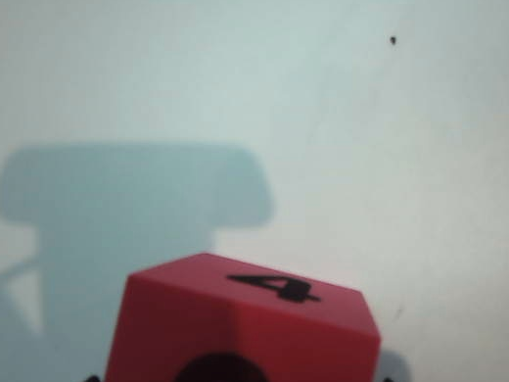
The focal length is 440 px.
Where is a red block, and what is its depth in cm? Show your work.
Location: (236, 355)
Edges: (111, 352), (377, 352)
Apparent span = 377 - 111 = 266 px
Real span ≈ 5.1 cm
Depth = focal length · real span / apparent span = 440 · 5.1 / 266 = 8.4 cm
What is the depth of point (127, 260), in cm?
14.0
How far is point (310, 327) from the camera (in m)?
0.083
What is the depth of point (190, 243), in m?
0.138
